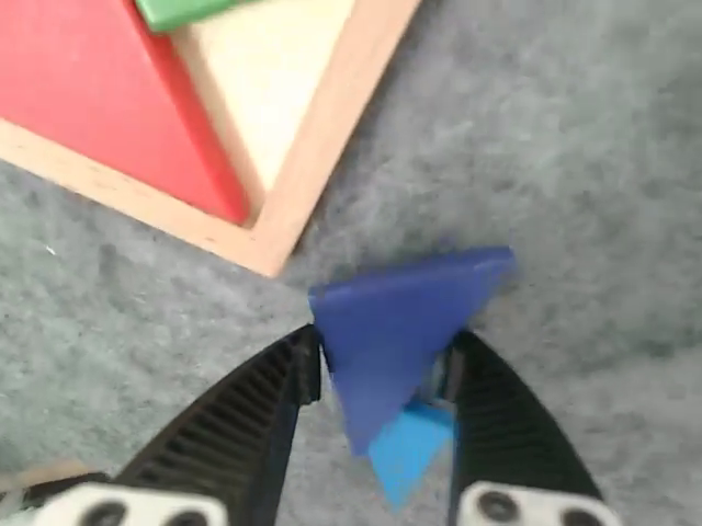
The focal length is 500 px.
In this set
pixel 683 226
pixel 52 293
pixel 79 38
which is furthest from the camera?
pixel 52 293

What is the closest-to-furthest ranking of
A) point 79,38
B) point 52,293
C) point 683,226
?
point 79,38
point 683,226
point 52,293

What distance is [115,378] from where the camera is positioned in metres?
0.157

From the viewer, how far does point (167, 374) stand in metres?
0.154

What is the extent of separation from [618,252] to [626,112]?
3.5cm

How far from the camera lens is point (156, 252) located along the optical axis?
0.429 ft

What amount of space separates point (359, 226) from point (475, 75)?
0.043 m

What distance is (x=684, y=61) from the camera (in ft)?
0.325

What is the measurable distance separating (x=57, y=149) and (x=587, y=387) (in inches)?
5.91

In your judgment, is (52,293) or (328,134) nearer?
(328,134)

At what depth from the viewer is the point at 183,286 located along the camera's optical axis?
13.6cm

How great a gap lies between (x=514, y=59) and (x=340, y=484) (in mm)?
143

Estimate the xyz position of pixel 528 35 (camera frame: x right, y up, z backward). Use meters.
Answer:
(0.036, 0.044, -0.099)

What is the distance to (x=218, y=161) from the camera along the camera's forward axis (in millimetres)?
111

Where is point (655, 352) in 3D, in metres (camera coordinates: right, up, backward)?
(0.084, -0.026, -0.136)

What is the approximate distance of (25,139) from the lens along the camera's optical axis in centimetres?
10.8

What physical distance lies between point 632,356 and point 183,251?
0.125m

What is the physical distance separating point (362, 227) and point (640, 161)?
0.209 feet

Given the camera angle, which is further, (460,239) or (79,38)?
(460,239)

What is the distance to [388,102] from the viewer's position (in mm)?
107

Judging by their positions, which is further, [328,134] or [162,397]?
[162,397]

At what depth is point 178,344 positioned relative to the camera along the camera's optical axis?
0.147 metres

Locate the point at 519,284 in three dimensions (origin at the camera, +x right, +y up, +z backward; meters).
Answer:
(0.045, -0.007, -0.129)
